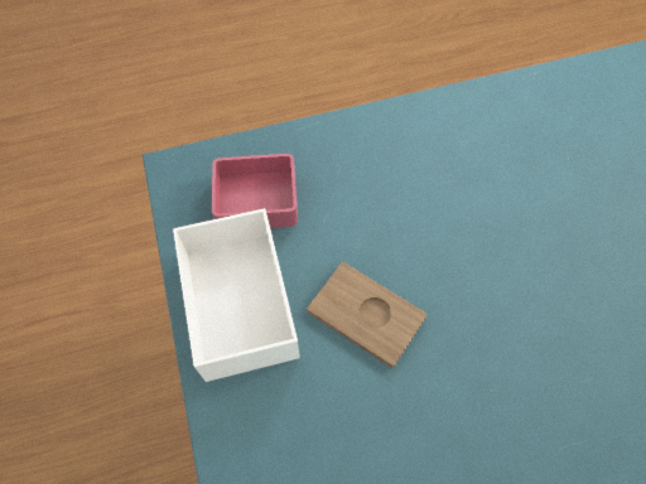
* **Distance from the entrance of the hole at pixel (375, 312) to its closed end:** 7mm
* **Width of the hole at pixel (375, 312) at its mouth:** 36mm
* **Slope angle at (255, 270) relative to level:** 0°
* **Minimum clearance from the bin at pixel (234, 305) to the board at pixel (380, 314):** 19mm
